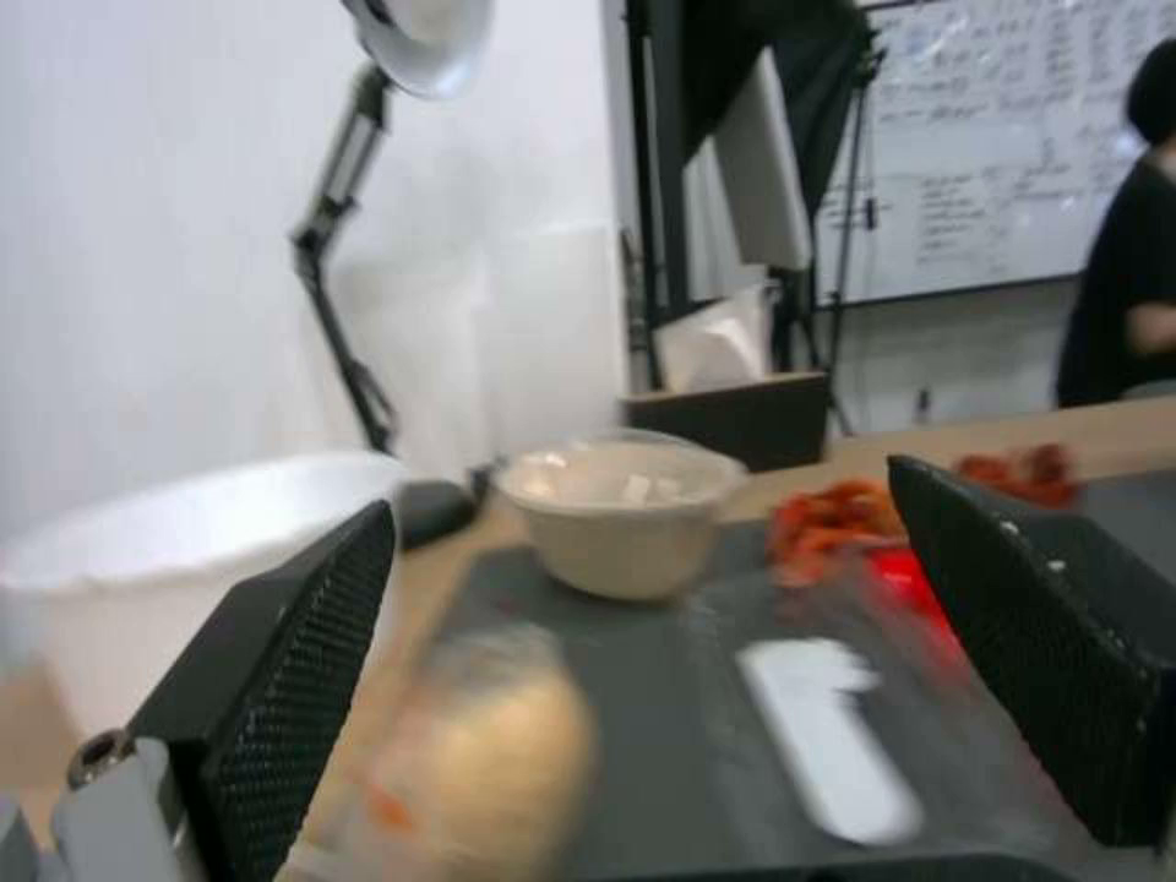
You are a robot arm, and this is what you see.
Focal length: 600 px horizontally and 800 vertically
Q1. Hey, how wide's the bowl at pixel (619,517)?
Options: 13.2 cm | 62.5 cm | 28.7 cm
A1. 13.2 cm

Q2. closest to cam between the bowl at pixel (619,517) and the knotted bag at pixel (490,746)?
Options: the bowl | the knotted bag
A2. the knotted bag

